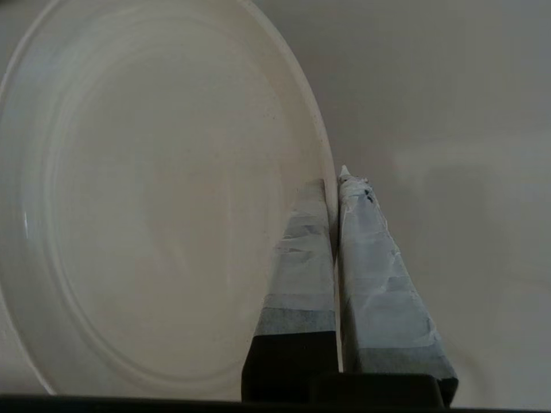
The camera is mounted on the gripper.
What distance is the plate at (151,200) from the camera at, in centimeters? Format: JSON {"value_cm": 20.3}
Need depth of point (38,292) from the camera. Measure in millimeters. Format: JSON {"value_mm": 208}
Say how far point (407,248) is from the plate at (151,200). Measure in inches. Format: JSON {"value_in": 5.2}
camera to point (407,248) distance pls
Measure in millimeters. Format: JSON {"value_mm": 160}
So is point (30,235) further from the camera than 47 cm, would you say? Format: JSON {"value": false}
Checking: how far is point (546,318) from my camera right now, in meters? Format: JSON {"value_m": 0.139}
